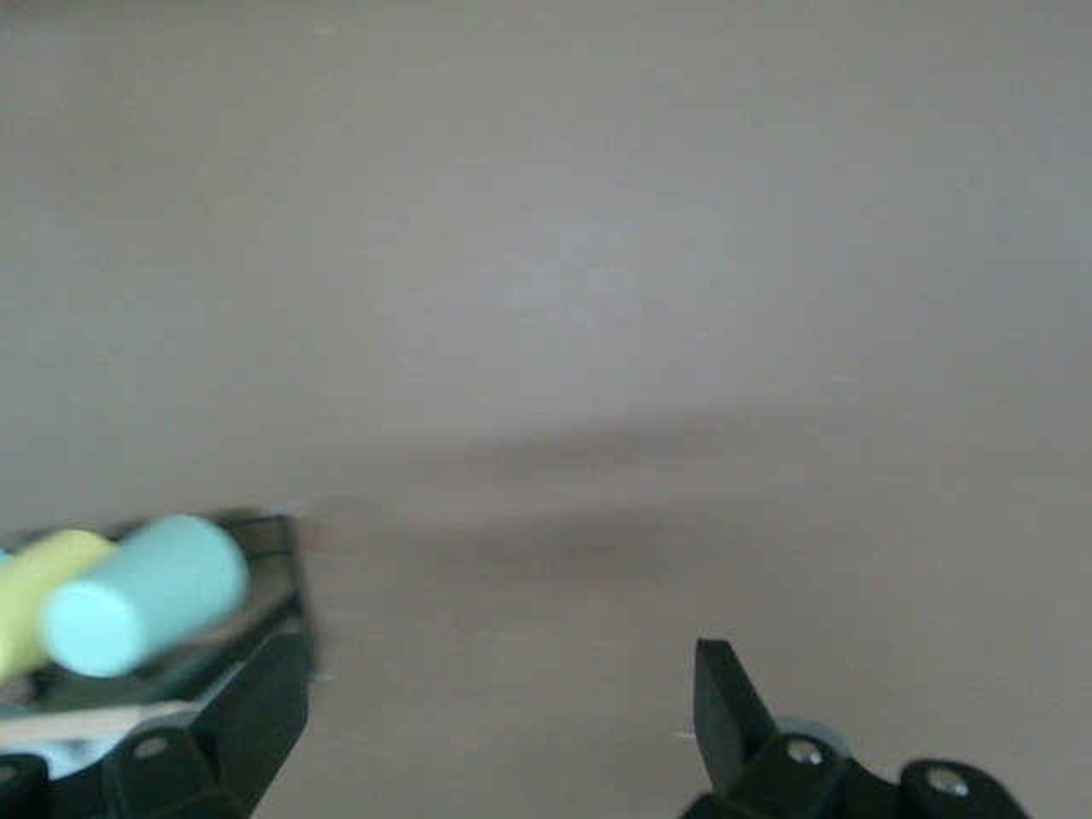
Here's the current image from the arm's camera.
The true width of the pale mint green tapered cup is 0.062 m.
